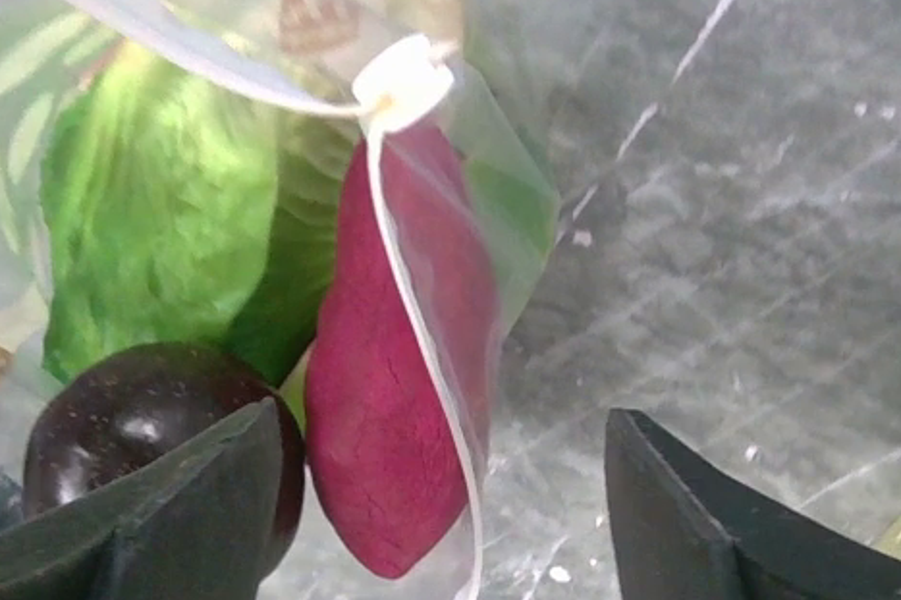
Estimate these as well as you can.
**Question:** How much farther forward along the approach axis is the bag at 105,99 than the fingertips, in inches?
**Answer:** 4.4in

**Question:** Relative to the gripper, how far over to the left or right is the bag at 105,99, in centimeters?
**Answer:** left: 9.7cm

